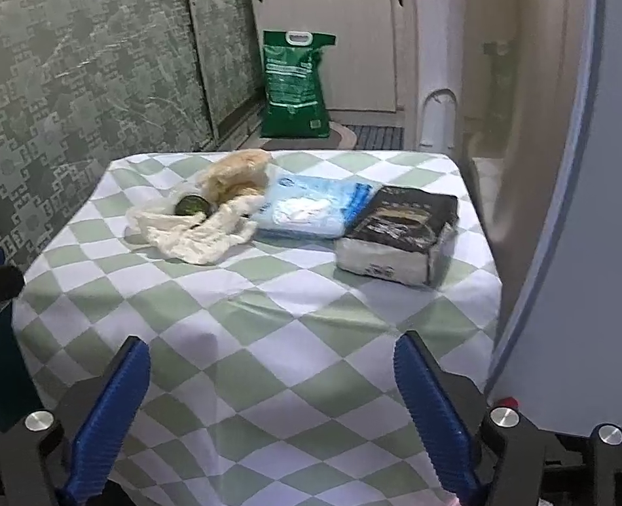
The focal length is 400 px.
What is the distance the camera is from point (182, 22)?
3.109ft

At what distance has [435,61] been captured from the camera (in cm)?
55.2

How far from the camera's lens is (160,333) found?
205 millimetres

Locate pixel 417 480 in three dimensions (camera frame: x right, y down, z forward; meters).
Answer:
(0.070, 0.143, 0.218)

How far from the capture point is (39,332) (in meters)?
0.220

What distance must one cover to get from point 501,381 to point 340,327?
0.677 feet

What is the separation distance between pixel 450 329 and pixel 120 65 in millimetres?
873

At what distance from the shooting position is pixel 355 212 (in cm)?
25.3

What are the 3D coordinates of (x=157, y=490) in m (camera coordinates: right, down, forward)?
(-0.106, 0.175, 0.240)

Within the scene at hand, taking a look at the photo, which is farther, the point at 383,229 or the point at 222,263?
the point at 222,263

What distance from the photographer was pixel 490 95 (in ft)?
0.764

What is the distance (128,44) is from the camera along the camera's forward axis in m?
0.763

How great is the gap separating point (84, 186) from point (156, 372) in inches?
26.06

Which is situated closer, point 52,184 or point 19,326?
point 19,326

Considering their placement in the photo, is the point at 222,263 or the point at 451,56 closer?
the point at 222,263

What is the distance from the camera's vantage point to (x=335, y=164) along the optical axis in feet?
1.091

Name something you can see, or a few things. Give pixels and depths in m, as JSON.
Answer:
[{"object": "tan crumpled wrapper", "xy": [239, 171], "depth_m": 0.286}, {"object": "black-and-white packet", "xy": [400, 240], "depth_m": 0.196}, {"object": "checkered table", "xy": [272, 339], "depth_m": 0.200}, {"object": "green leaf-like scrap", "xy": [192, 204], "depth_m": 0.282}, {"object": "blue tissue pack", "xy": [311, 207], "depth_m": 0.265}]

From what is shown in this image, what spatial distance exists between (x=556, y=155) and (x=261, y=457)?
230 mm
